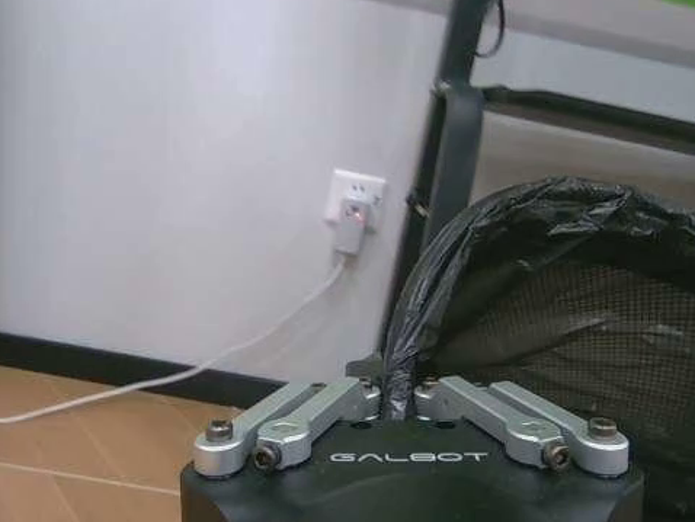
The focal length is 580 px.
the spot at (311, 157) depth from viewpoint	88.5 cm
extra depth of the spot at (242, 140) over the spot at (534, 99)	29.8 cm
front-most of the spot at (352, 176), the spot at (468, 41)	the spot at (468, 41)
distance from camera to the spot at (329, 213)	89.9 cm
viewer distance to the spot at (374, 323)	95.1 cm
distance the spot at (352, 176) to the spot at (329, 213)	6.8 cm
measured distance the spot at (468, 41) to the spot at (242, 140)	37.1 cm
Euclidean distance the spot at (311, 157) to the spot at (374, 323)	29.0 cm
